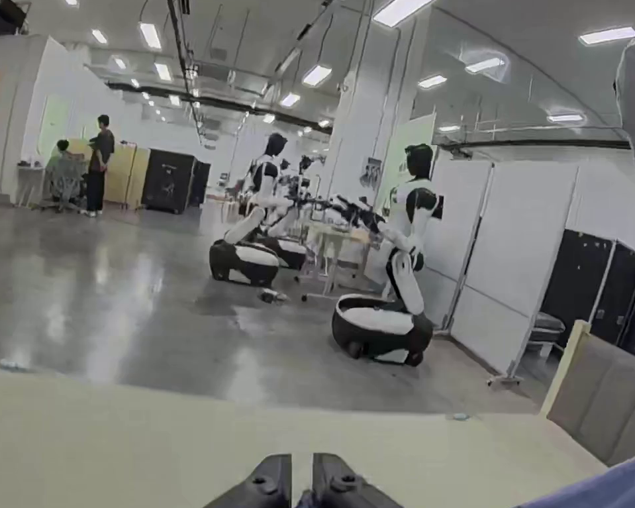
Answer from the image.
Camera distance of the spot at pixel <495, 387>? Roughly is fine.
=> 253 centimeters.
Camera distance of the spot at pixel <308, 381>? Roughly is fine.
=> 208 centimeters.
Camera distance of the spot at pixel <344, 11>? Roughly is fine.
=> 586 centimeters.
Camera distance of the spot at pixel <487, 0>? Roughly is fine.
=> 505 centimeters.
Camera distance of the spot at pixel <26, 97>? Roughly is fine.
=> 464 centimeters.
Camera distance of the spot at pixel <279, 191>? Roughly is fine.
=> 376 centimeters.
